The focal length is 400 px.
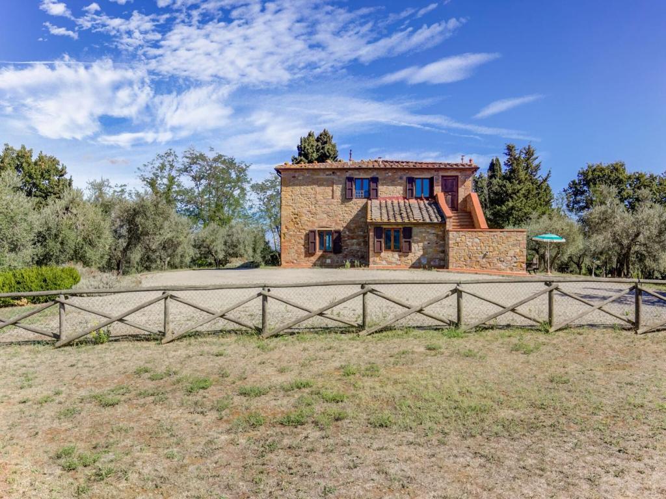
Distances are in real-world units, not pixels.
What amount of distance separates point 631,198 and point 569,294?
3467 cm

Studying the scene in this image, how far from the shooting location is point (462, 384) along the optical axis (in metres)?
5.46

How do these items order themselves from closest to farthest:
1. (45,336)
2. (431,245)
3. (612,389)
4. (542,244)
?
(612,389) < (45,336) < (431,245) < (542,244)

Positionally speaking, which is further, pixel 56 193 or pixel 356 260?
pixel 56 193

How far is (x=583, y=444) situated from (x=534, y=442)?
1.53 feet

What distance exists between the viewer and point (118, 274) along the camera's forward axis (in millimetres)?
22641

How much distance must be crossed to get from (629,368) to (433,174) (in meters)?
19.0

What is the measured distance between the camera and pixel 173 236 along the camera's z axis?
25.5 m

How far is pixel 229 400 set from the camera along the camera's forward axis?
5059 millimetres

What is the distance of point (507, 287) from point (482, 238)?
711cm

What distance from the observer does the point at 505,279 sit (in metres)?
8.52

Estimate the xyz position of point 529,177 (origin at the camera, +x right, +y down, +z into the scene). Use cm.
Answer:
(1673, -617, 3419)

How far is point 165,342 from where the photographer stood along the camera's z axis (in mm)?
7836

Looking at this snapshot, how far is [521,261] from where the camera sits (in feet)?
65.7

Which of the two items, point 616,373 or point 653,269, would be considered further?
point 653,269

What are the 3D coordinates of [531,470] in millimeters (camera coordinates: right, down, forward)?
(1741, 1935, 3523)

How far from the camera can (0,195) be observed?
14359 millimetres

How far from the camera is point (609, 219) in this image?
2364 cm

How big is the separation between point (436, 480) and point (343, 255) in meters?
20.3

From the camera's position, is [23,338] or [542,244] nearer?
[23,338]

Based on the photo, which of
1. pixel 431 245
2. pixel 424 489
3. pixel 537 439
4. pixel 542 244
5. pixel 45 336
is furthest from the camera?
pixel 542 244

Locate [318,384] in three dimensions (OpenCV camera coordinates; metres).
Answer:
(-0.20, 1.85, 5.52)

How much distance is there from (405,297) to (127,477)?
950cm
